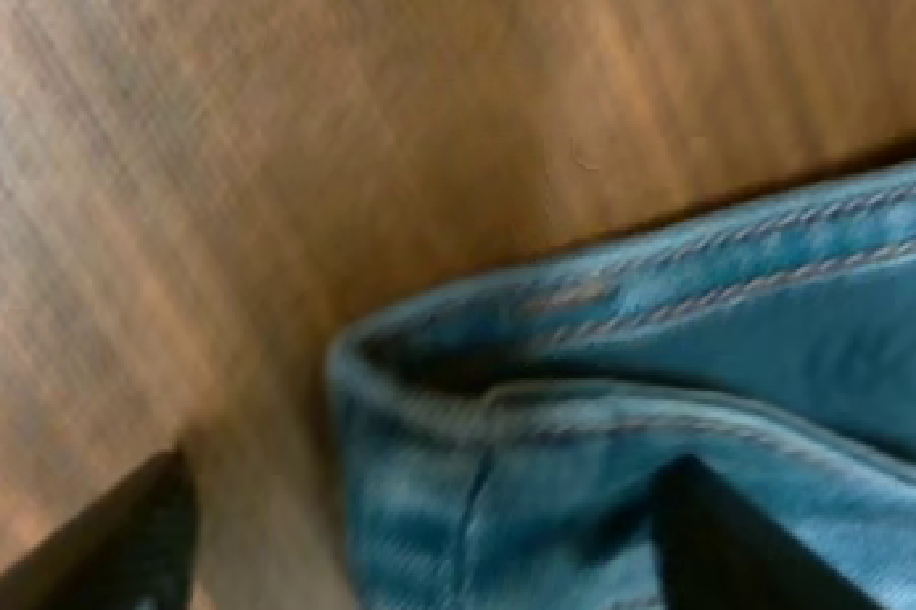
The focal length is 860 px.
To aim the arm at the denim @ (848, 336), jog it 54 millimeters to the right and 8 millimeters up.
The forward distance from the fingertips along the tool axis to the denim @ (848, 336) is 20 millimeters.
